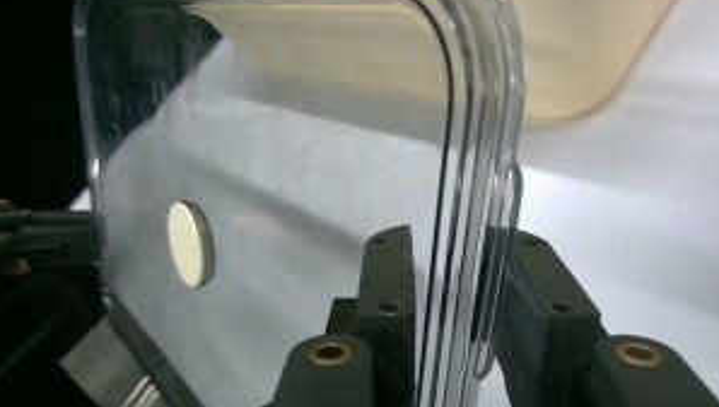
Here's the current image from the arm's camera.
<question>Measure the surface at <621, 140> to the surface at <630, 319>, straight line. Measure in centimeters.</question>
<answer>7.3</answer>
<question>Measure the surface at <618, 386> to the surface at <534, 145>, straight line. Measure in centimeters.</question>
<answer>16.7</answer>
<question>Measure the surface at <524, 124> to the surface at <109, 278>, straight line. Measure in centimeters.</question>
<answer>26.2</answer>
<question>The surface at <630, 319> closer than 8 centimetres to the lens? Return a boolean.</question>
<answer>False</answer>
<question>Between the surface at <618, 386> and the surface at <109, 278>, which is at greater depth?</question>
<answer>surface at <109, 278></answer>
